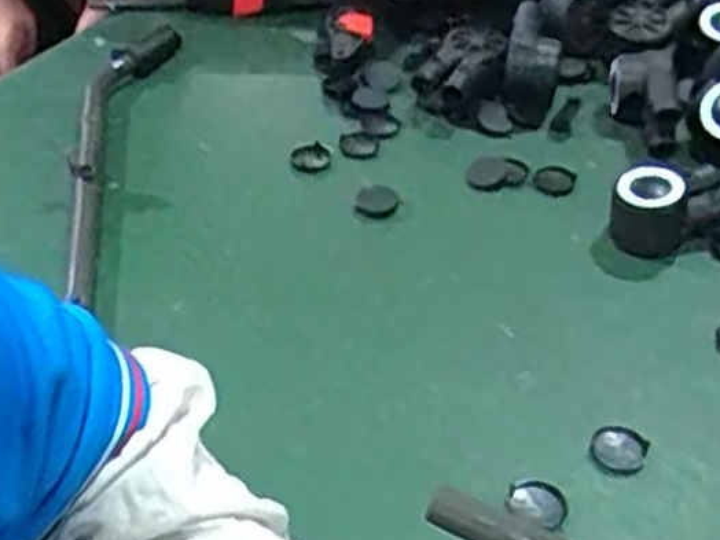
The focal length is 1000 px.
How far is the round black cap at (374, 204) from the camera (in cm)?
82.0
